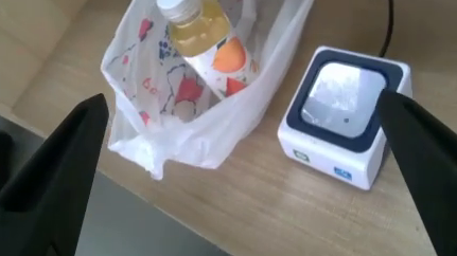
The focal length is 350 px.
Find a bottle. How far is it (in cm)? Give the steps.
Position in the image: (205, 39)
Edge pixels: (178, 52), (229, 21)
Apparent span = sqrt((229 - 178)**2 + (52 - 21)**2) = 60 px
Physical span ~ 6.1 cm
Depth = focal length * physical span / apparent span = 350 * 6.1 / 60 = 35.6 cm
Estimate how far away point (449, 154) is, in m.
0.091
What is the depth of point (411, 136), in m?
0.103
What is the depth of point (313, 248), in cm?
34.1
